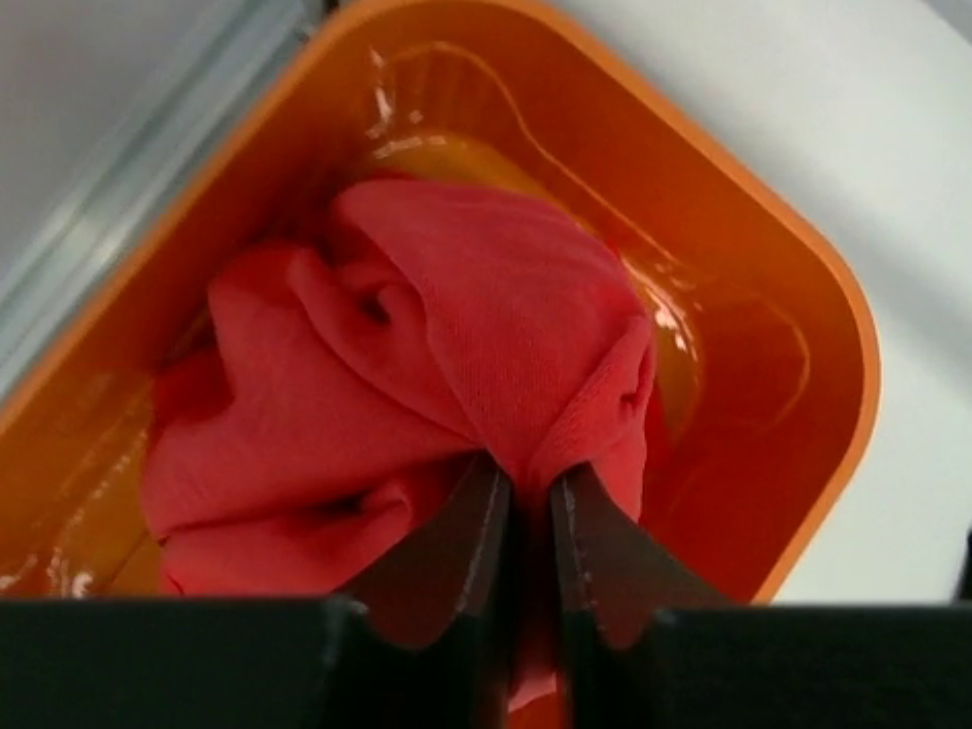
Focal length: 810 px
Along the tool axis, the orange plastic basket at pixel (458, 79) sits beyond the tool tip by 25.4 cm.
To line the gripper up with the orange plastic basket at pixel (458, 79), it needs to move 3.7 cm left.
